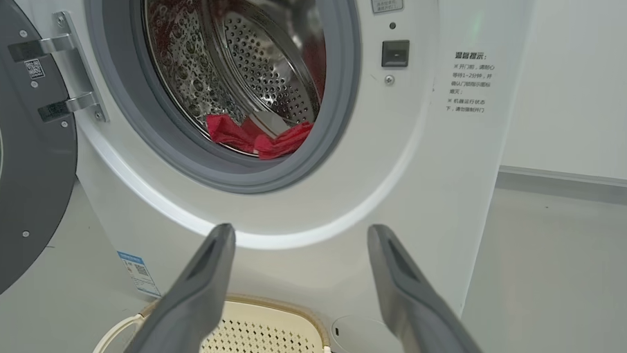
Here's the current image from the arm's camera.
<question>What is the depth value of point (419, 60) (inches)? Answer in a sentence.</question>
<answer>The depth at point (419, 60) is 11.9 inches.</answer>
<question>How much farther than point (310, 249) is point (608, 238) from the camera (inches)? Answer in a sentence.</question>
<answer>The additional distance from the camera to point (608, 238), beyond point (310, 249), is 13.2 inches.</answer>
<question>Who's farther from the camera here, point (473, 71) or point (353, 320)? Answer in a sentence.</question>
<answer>Of point (473, 71) and point (353, 320), the more distant from the viewpoint is point (353, 320).</answer>
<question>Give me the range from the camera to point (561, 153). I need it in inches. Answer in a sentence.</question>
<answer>The range from the camera to point (561, 153) is 32.9 inches.</answer>
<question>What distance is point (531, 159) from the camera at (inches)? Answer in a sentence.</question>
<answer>The depth of point (531, 159) is 34.1 inches.</answer>
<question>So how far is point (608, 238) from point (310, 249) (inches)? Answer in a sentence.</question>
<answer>Point (608, 238) and point (310, 249) sit about 28.9 inches from each other.</answer>
